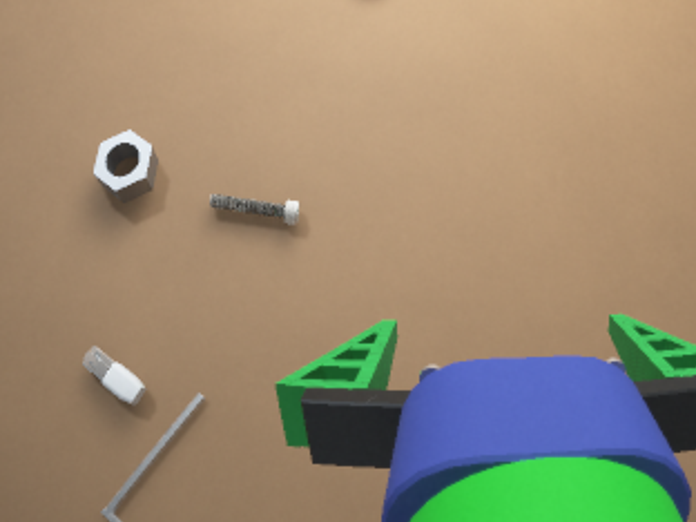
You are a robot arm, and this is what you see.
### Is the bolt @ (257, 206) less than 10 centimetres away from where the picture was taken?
nope

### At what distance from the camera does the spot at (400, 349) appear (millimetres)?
276 millimetres

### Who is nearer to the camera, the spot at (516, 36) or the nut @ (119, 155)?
the nut @ (119, 155)

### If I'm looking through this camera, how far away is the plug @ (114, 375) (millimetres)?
246 millimetres

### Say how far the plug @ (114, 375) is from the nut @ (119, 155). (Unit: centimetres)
12 centimetres

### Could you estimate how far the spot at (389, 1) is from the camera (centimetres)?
35 centimetres

